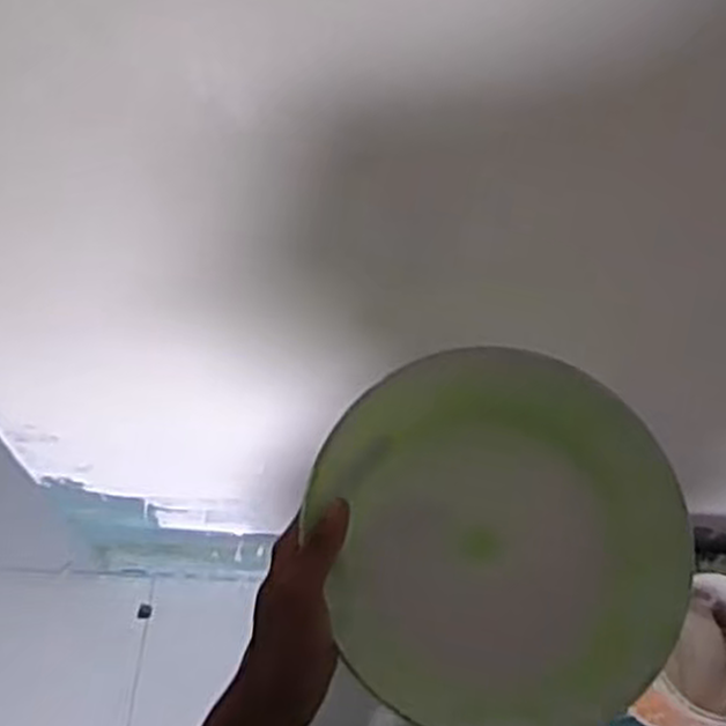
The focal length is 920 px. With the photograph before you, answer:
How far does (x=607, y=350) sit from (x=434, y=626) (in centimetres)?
40.1

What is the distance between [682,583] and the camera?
0.516 m

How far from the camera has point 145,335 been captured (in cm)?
96.7

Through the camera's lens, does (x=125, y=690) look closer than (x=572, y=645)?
No

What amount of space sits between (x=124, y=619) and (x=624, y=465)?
1208mm

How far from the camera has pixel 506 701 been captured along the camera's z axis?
0.502 m

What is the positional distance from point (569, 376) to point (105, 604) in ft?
3.985

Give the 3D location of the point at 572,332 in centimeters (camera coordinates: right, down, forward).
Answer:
(19.9, -3.0, 85.5)

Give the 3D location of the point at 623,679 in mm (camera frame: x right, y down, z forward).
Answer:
(143, 171, 505)

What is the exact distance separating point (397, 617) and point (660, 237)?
16.82 inches

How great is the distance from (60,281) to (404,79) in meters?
0.380

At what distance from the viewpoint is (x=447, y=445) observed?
55.2 cm

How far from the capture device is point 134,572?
62.29 inches

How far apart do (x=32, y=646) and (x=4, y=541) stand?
18.0 centimetres

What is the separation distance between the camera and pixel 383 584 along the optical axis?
0.530m

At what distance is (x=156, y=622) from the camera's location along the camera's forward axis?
61.57 inches

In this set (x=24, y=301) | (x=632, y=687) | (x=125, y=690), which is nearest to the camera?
(x=632, y=687)

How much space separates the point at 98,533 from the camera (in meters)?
1.513

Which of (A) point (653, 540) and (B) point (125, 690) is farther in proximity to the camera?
(B) point (125, 690)

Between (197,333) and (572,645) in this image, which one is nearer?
(572,645)

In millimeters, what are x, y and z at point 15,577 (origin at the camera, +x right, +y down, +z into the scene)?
(-571, 351, 1607)

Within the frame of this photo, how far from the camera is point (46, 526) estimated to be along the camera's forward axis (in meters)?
1.618

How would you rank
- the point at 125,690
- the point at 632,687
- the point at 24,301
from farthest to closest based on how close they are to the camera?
1. the point at 125,690
2. the point at 24,301
3. the point at 632,687
